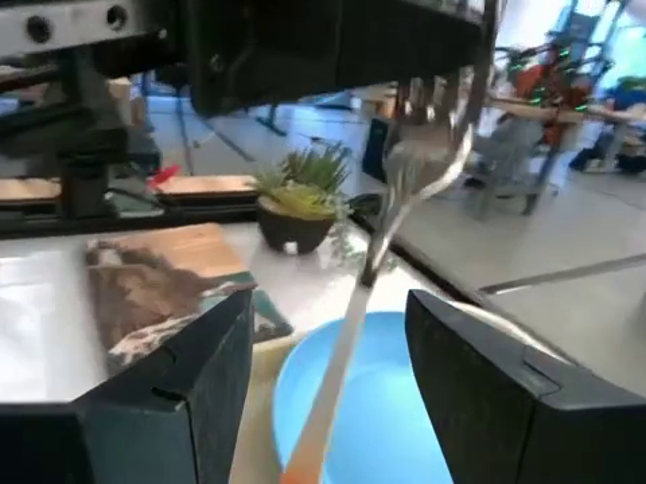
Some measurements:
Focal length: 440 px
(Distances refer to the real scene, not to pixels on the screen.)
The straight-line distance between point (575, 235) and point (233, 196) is 3.066 metres.
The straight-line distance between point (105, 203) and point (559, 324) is 2.094 metres.
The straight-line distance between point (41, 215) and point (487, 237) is 2.688 metres.
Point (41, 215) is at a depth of 0.503 metres.
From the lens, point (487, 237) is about 2.817 metres away.
